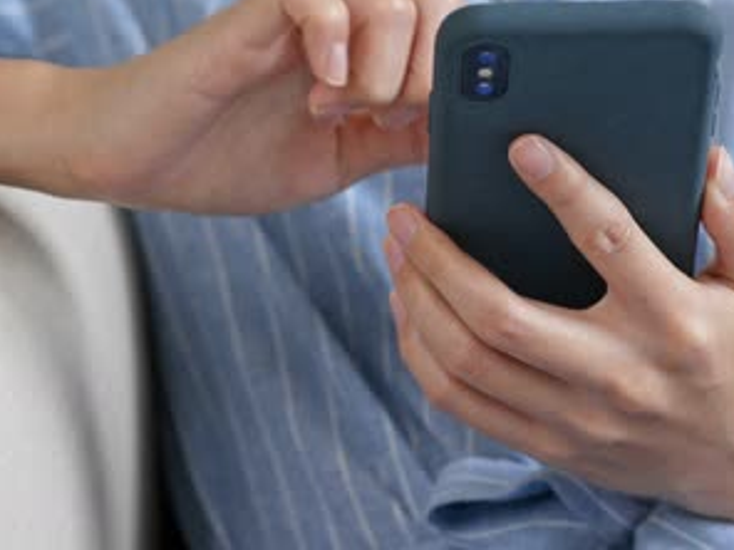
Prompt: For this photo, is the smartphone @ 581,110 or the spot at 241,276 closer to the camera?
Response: The smartphone @ 581,110.

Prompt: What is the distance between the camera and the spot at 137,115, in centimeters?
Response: Depth: 72.8 centimeters.

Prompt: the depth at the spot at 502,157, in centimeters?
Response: It's 66.5 centimeters away.

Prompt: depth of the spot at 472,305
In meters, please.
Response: 0.666 meters or so.

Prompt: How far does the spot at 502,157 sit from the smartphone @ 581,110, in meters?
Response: Approximately 0.028 meters.

